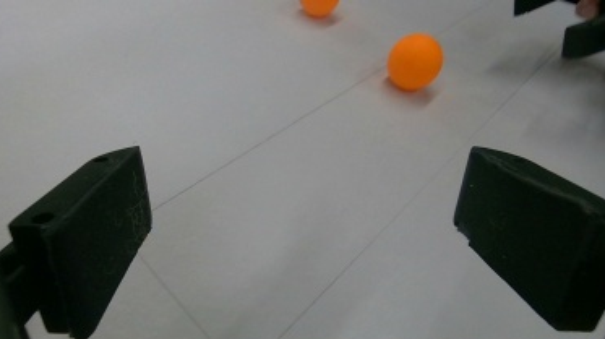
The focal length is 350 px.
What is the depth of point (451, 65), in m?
0.31
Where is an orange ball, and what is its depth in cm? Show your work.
Location: (416, 59)
Endpoints: (397, 43), (432, 79)
Apparent size = √((432 − 397)² + (79 − 43)²) = 50 px
Actual size ≈ 3.7 cm
Distance = focal length × actual size ÷ apparent size = 350 × 3.7 ÷ 50 = 25.9 cm
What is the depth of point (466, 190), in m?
0.09
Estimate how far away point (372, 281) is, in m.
0.17
